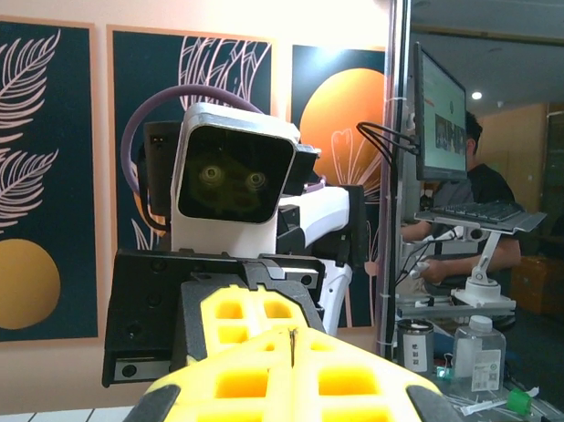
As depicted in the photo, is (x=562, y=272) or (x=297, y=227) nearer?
(x=297, y=227)

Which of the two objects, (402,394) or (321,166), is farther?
(321,166)

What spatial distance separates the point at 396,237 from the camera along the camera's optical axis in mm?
763

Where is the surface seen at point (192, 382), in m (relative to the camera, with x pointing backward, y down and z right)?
(-0.065, 0.031, -0.016)

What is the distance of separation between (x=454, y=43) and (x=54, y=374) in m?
4.103

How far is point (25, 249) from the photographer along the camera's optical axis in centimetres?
70.2

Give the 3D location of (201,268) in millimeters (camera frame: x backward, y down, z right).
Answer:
(-154, 25, -34)

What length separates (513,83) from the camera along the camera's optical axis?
3.691 metres

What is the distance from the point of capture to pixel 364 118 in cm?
77.5

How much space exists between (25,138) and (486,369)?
1.020 metres

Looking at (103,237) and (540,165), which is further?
(540,165)

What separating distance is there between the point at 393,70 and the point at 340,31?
0.138 meters

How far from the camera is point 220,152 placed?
13.7 cm

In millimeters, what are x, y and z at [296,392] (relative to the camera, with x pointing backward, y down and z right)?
(-62, 32, 2)

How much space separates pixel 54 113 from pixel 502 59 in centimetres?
421.9

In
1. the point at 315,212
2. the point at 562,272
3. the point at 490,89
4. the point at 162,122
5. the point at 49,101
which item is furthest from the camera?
the point at 490,89

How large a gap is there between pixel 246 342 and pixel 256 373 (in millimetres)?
12

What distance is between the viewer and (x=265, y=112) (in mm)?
745

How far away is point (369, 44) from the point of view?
765 mm

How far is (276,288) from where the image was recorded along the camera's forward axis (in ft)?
0.477

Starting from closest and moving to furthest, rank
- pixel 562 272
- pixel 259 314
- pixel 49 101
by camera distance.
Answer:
pixel 259 314, pixel 49 101, pixel 562 272

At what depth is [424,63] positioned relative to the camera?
0.622m

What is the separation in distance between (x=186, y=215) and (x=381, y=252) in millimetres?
694
